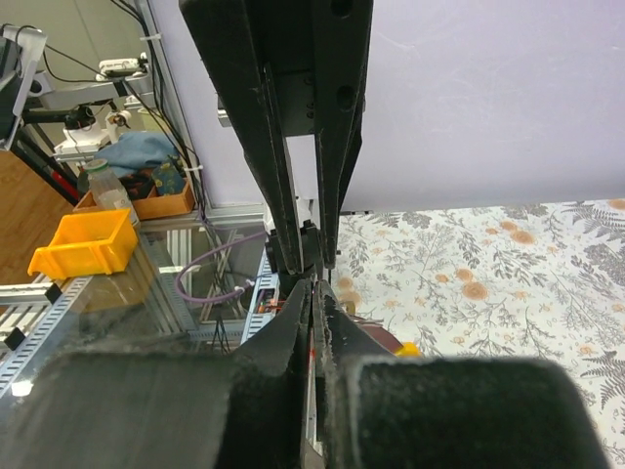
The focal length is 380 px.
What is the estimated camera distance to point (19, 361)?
590mm

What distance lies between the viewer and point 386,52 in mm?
696

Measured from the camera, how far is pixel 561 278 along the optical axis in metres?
0.61

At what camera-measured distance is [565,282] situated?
60.6 centimetres

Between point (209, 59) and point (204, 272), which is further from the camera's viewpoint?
point (204, 272)

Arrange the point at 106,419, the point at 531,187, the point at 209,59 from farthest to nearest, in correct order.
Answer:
the point at 531,187 → the point at 209,59 → the point at 106,419

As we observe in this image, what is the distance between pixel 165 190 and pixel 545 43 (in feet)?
2.75

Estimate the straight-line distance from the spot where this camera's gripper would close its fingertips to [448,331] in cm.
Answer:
46.4

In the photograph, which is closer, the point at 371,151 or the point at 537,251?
the point at 537,251

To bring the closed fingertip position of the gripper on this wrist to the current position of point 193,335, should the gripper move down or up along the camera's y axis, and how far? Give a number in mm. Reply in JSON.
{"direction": "down", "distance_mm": 134}

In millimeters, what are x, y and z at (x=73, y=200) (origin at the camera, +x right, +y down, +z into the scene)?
(-1025, -161, 1602)

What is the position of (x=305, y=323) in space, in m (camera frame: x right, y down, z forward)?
(-0.003, 0.022, 0.099)

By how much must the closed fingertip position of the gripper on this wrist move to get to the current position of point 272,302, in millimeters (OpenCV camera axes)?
(-71, 88, 493)

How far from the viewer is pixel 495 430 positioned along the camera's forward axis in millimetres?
30

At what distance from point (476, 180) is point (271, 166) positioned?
0.78 metres

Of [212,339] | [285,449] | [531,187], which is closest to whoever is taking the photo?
[285,449]

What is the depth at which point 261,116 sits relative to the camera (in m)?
0.15

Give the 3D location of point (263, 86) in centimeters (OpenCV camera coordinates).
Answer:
(-2.0, -5.9, 14.6)

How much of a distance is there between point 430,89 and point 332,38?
670mm

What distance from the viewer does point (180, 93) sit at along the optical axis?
749 millimetres

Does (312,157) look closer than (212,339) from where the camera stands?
No

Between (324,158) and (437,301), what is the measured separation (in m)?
0.50

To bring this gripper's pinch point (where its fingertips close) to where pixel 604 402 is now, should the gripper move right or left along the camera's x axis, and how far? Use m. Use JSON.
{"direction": "right", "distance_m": 0.344}

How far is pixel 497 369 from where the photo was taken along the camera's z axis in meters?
0.03

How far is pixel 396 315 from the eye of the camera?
590mm

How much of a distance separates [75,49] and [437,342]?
257.2cm

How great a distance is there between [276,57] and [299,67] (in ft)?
0.04
